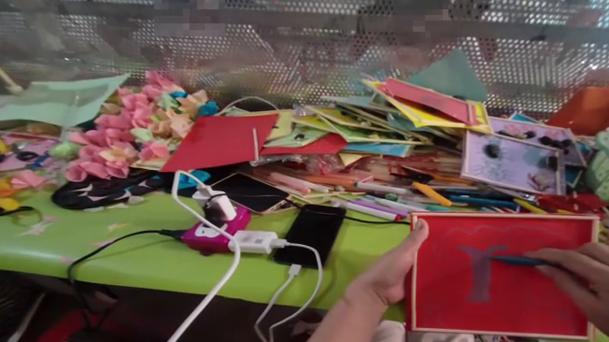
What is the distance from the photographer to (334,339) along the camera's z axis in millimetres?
248

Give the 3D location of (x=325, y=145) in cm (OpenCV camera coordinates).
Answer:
(3.9, -5.3, 53.6)

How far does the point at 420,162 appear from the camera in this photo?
1.829ft

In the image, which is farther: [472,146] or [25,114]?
[25,114]

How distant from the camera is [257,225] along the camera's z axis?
1.518ft

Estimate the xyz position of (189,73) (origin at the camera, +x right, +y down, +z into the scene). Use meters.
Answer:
(-0.272, -0.300, 0.884)

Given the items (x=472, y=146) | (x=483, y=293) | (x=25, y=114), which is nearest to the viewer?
(x=483, y=293)

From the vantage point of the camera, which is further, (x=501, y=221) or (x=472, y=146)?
(x=472, y=146)

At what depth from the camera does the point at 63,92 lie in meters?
0.89

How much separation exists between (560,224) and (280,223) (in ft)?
1.21

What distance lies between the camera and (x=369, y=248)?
398 mm

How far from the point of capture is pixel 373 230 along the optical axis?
16.95 inches

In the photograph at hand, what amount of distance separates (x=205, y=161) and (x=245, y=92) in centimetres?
35.7

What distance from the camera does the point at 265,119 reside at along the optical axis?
738mm

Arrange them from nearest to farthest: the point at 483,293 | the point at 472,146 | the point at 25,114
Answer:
the point at 483,293, the point at 472,146, the point at 25,114

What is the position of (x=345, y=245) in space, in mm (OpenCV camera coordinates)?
(57, 141, 405)

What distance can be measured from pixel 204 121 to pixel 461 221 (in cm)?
63.5

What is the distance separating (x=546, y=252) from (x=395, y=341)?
40.9 cm

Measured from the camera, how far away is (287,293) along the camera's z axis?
33.7 cm

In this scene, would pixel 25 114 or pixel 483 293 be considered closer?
pixel 483 293

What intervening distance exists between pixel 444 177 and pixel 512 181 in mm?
114

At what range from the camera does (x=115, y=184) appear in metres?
0.61

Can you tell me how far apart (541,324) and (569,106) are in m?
0.61
